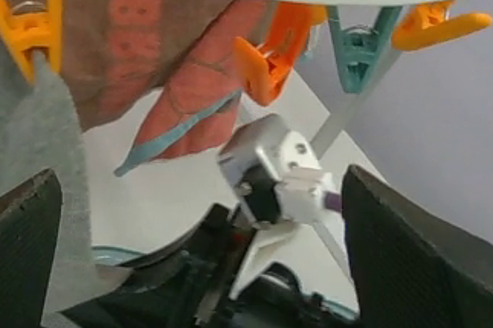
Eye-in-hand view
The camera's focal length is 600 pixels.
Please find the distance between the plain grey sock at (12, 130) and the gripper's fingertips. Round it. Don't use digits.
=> fourteen centimetres
